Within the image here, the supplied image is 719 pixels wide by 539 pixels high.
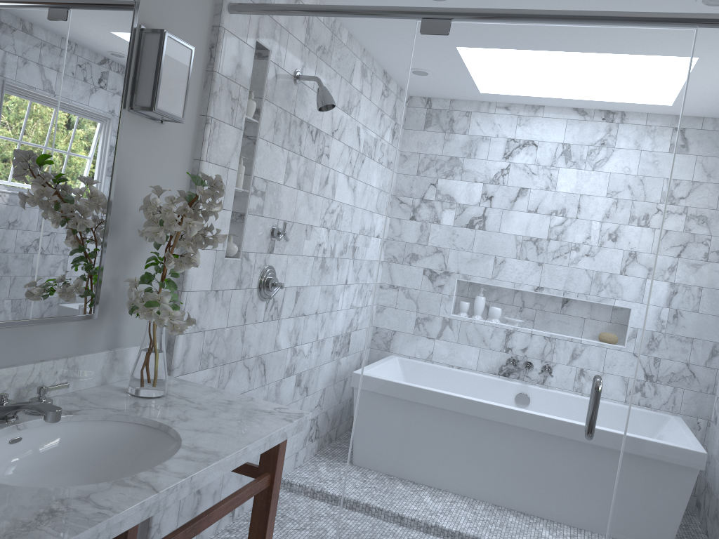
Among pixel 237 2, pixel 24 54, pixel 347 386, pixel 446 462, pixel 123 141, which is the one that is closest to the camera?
pixel 24 54

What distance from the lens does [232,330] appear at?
499cm

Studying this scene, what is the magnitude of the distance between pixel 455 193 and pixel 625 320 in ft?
6.96

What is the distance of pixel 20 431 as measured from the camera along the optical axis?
1566 mm

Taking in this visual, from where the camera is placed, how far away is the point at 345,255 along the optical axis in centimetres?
600

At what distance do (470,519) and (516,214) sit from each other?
3.16 m

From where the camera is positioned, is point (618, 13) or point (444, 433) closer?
point (618, 13)

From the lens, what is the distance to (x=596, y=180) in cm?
635

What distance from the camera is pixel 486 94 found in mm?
6866

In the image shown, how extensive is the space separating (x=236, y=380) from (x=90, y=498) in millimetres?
3691

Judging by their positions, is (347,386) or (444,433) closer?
(444,433)

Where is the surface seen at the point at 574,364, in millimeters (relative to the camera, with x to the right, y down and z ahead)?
(1941, 861, 5633)

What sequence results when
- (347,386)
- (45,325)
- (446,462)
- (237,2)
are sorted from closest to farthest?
(45,325)
(237,2)
(446,462)
(347,386)

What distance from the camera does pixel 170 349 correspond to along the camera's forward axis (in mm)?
2304

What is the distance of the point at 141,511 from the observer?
1.26 meters

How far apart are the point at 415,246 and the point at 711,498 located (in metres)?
3.40

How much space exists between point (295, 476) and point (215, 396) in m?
3.20

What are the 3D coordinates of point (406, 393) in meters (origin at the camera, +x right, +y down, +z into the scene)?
(0.39, 1.02, 5.14)

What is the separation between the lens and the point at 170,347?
7.56 ft

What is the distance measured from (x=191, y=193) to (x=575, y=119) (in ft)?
18.8

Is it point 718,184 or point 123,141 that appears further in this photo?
point 718,184

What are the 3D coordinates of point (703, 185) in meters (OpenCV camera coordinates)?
(3.39, -0.83, 6.14)

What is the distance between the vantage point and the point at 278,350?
5.15 metres
